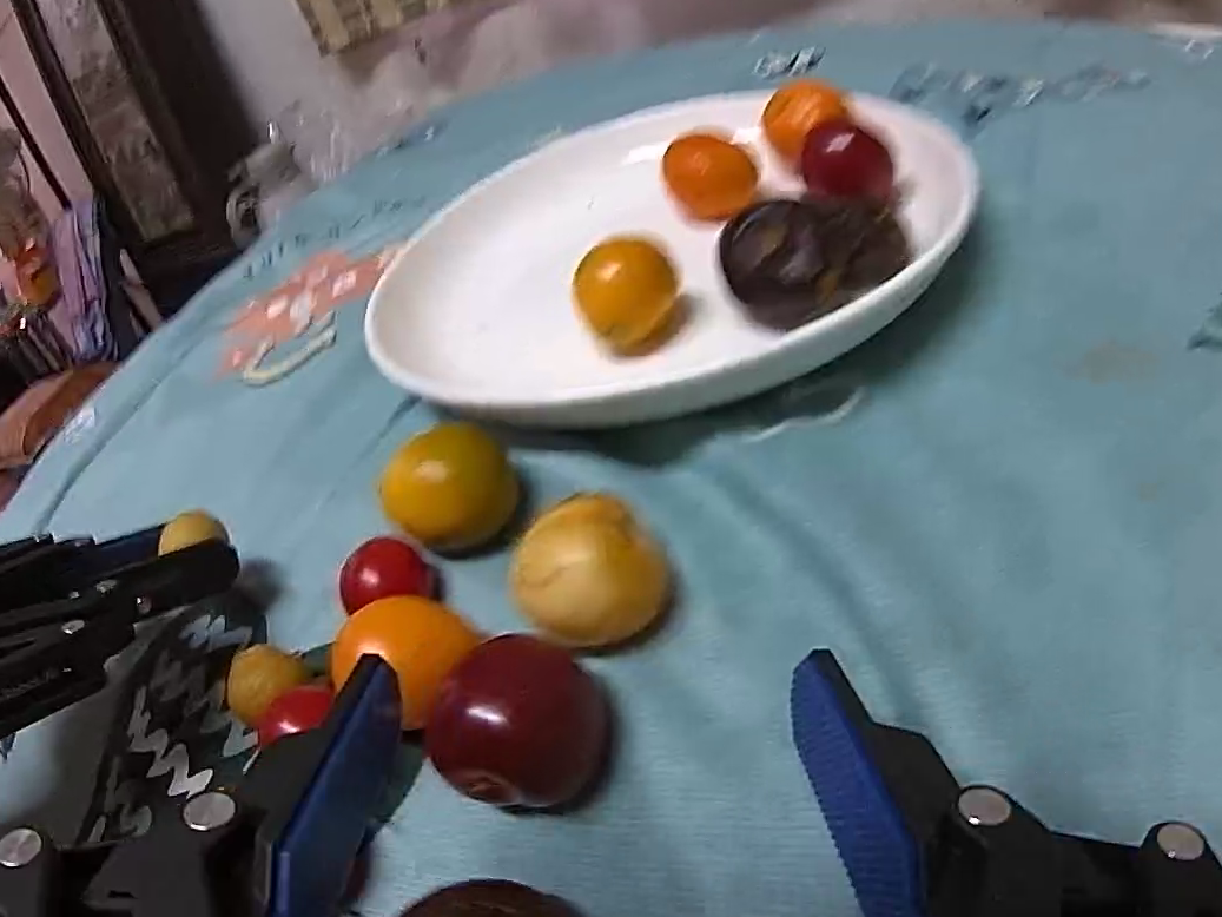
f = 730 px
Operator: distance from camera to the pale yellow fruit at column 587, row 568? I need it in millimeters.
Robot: 165 millimeters.
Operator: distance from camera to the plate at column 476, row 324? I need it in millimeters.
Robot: 311 millimeters.
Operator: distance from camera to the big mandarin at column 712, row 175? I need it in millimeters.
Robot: 295 millimeters.
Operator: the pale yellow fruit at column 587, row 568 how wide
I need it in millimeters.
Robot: 35 millimeters.
